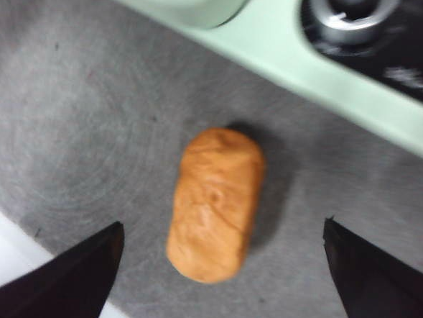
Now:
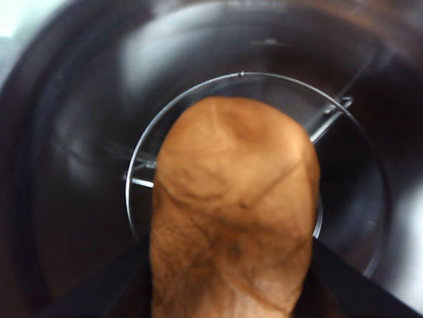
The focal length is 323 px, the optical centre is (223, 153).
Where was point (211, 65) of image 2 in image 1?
out of view
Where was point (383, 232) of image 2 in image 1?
out of view
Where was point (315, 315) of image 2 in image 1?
on the gripper
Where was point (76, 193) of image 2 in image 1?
out of view
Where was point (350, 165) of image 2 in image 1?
out of view
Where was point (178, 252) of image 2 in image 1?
moved
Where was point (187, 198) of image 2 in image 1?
moved
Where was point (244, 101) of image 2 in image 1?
moved
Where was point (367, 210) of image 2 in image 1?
out of view
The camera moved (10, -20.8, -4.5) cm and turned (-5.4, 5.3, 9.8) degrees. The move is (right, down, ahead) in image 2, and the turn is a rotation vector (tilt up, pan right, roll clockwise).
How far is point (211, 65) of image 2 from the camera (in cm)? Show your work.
Match in image 1: out of view, so can't triangulate
Depth by eye ≈ 13.6 cm
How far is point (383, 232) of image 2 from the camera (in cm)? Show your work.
Match in image 1: out of view, so can't triangulate
Depth by eye ≈ 13.4 cm
